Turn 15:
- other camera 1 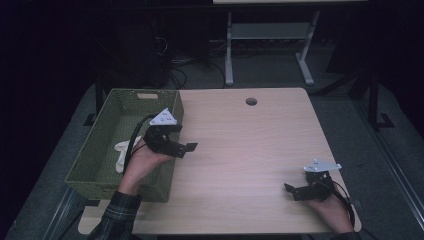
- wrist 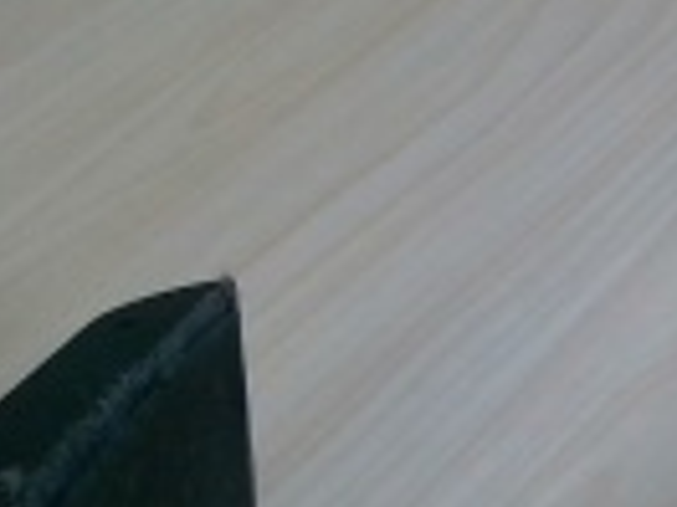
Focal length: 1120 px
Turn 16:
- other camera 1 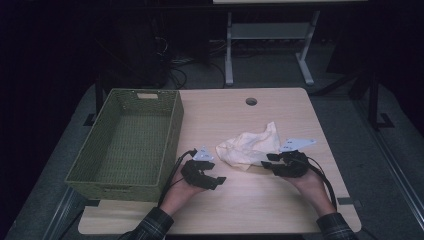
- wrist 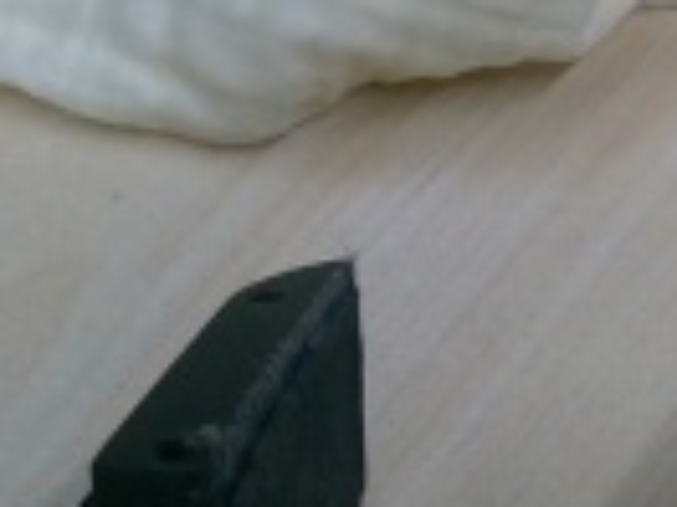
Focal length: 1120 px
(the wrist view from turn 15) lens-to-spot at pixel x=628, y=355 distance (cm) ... 27.5
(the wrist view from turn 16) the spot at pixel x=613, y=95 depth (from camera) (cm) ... 16.0
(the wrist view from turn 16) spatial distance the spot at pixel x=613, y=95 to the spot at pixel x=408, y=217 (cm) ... 3.7
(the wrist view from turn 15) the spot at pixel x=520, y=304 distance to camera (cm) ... 28.9
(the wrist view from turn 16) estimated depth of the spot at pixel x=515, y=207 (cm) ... 15.2
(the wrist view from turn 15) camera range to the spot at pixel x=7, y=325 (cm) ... 31.1
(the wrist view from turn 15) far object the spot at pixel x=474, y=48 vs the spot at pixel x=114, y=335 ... spot at pixel x=474, y=48
